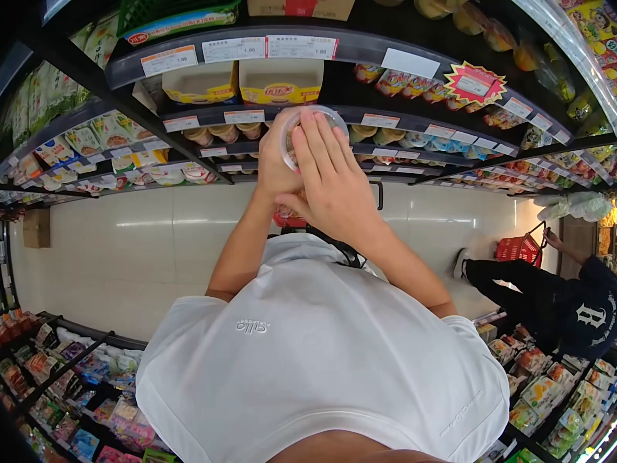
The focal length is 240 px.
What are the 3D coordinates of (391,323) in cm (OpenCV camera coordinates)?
(9.4, 10.7, 24.8)

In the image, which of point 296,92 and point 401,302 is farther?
point 296,92

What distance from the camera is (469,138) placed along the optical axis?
1.825 ft

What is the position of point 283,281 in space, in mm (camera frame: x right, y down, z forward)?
(-41, 80, 373)

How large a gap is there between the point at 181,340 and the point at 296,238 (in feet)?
1.295

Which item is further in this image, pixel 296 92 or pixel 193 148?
pixel 193 148

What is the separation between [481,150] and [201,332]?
1.019 meters

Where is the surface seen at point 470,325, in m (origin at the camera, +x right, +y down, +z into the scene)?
(0.248, 0.146, 0.283)

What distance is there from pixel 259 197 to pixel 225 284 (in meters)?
0.165

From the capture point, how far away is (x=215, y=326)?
0.753ft

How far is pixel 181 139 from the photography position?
62.4 centimetres

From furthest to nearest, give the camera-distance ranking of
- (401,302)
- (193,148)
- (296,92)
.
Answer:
(193,148)
(296,92)
(401,302)

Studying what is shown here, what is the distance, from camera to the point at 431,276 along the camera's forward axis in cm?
35.4

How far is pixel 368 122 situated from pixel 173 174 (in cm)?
97.2

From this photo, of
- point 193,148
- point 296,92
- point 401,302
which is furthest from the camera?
point 193,148

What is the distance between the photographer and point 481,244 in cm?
148.2

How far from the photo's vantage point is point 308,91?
0.420 m

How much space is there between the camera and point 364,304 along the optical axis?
0.954 ft

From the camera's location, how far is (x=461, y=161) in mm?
853

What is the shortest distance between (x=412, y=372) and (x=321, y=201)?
212 mm

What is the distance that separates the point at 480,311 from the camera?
1.456 metres

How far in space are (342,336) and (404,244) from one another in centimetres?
17.2
